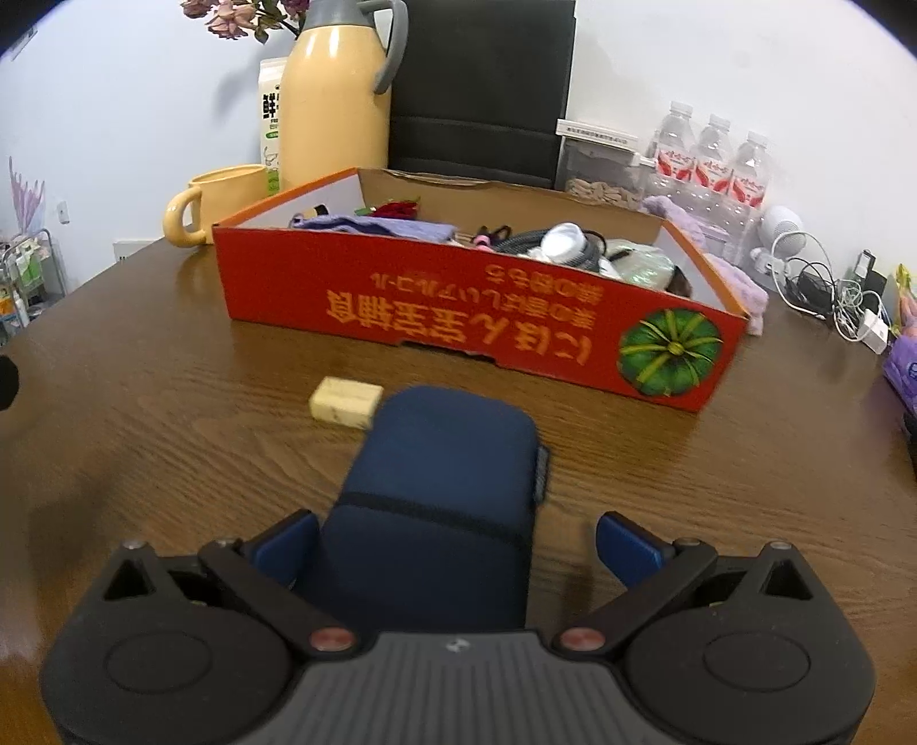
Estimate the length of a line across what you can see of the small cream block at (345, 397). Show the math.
Actual size ≈ 2.3 cm
Opposite edges: (340, 425), (349, 379)
Size in the image = √((349 - 340)² + (425 - 379)²) = 47 px
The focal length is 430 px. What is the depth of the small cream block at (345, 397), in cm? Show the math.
Depth = focal length × actual size / size in the image = 430 × 2.3 / 47 = 21.0 cm
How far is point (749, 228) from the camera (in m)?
0.49
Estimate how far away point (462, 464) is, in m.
0.14
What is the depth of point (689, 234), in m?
0.40
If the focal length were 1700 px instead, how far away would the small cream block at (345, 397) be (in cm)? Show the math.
Depth = focal length × actual size / size in the image = 1700 × 2.3 / 47 = 83.2 cm
